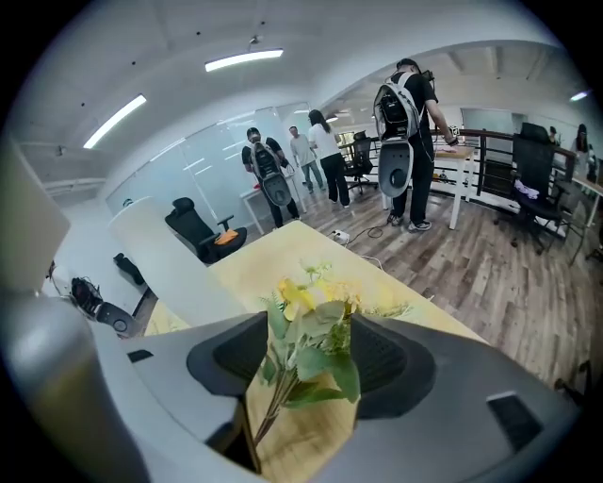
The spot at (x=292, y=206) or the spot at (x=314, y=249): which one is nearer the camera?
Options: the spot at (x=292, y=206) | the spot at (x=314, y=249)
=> the spot at (x=314, y=249)
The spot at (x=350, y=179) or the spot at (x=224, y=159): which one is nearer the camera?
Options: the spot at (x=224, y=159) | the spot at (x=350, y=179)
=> the spot at (x=224, y=159)
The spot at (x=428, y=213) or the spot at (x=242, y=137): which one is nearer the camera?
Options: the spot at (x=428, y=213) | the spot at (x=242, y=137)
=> the spot at (x=428, y=213)
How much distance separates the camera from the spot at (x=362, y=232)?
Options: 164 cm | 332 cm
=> 164 cm
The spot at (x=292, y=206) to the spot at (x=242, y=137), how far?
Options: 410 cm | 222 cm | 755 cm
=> 222 cm
